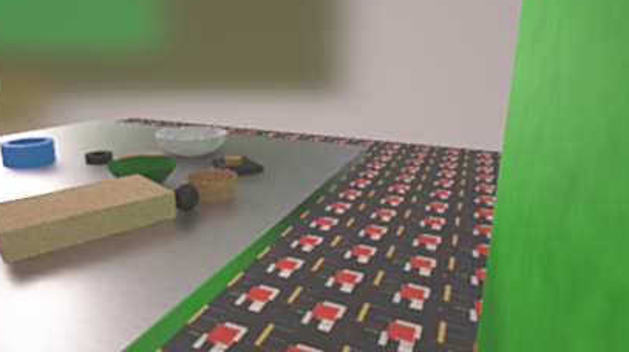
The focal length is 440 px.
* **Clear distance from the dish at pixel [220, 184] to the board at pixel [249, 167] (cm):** 6.3
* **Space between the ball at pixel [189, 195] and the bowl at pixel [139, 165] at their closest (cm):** 8.4
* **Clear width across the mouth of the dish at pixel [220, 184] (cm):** 8.4
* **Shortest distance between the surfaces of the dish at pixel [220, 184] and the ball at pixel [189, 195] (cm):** 1.8
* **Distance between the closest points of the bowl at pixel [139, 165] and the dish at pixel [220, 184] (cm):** 4.0
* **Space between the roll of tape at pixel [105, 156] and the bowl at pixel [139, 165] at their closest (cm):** 13.2
